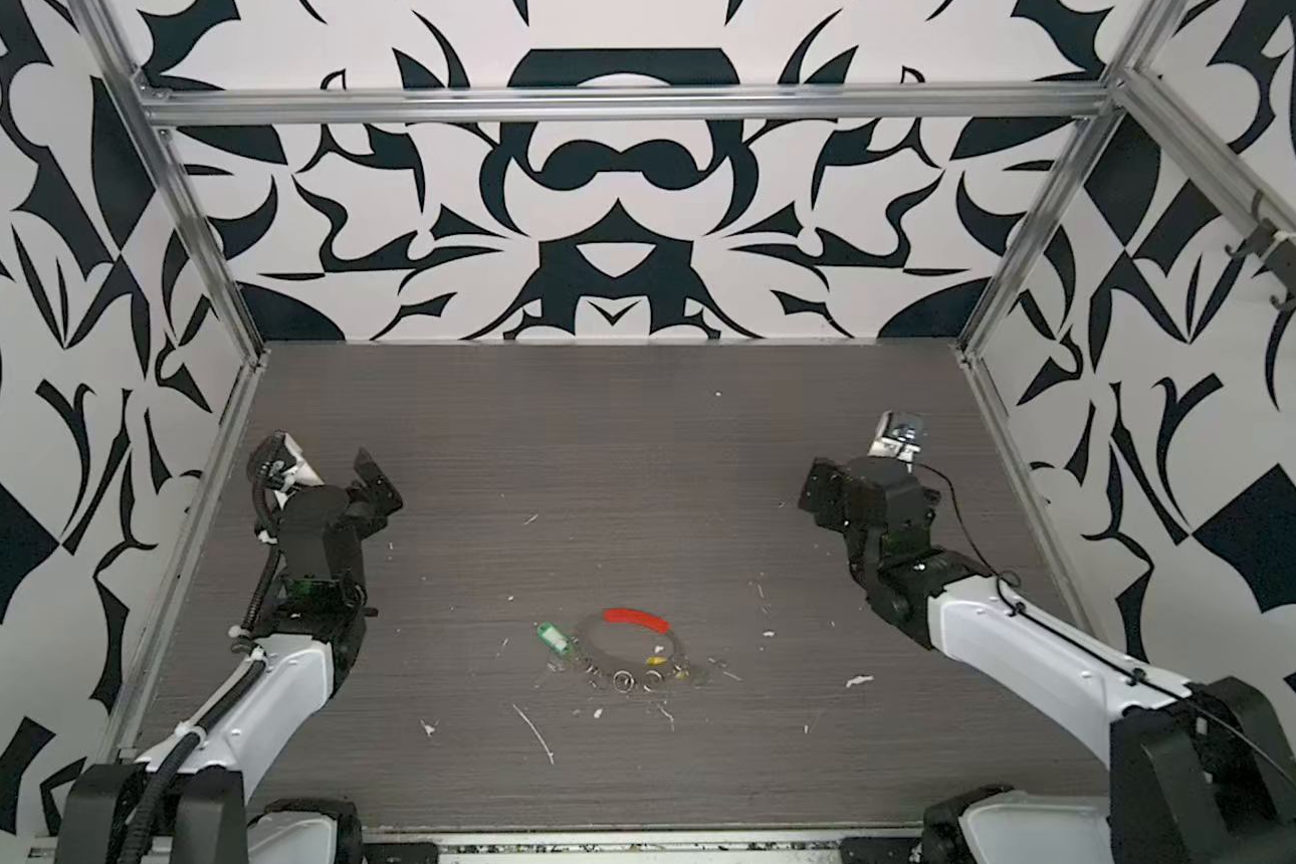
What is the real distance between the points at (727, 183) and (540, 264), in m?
0.301
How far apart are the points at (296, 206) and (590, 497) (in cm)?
58.0
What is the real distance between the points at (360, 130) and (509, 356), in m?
0.421
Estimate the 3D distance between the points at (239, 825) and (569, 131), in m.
0.839
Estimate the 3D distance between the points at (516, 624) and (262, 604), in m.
0.350
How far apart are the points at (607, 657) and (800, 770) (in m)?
0.243
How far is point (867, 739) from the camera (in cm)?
84.7
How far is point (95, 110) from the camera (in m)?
0.886
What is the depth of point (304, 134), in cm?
99.5
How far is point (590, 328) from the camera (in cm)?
124.7
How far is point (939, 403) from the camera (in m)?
1.187
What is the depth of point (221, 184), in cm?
103.8
